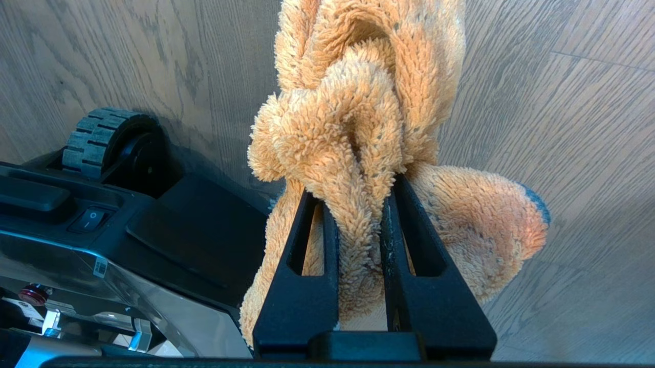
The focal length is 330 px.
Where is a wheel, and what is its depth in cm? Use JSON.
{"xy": [112, 125], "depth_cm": 40.1}
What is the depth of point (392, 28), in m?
0.088
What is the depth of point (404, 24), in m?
0.087
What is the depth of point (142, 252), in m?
0.309
